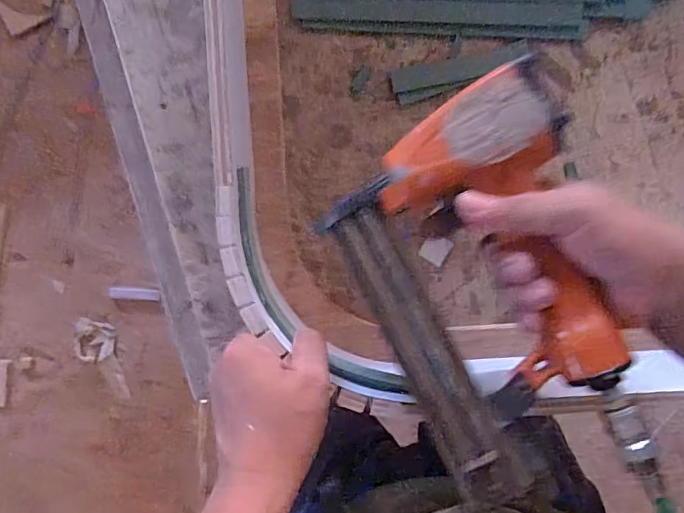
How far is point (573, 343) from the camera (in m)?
0.289
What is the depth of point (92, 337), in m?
1.303
